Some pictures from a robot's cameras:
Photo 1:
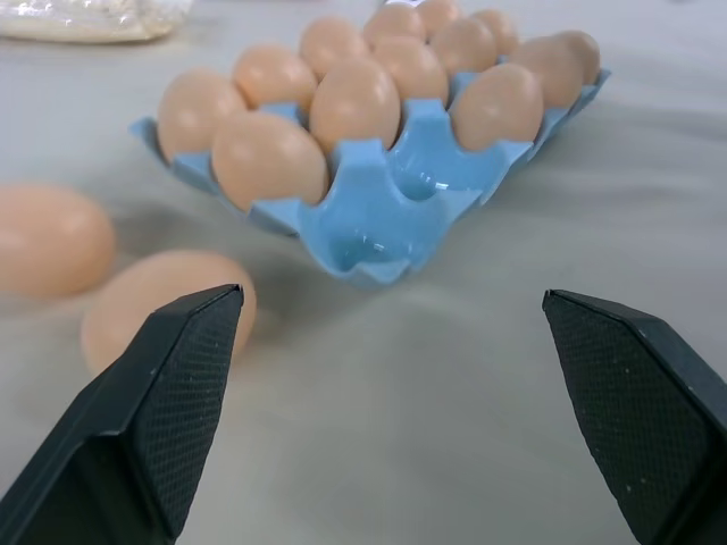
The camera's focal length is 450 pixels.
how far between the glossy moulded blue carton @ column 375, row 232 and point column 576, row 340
9.7 centimetres.
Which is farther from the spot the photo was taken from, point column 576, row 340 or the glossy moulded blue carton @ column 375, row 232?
The glossy moulded blue carton @ column 375, row 232.
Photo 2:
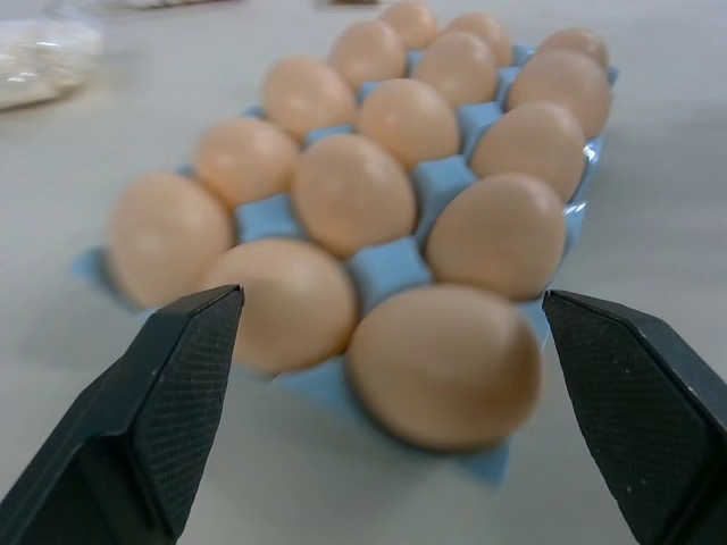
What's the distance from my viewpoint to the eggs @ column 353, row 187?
14.2 centimetres.
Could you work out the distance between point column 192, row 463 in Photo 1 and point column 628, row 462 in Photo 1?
7.1 centimetres.
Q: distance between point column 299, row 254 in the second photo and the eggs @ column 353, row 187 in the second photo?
3.2 centimetres.
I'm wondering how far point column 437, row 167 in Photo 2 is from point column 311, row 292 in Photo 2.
7.2 centimetres.
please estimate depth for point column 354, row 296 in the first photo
16.4 centimetres.
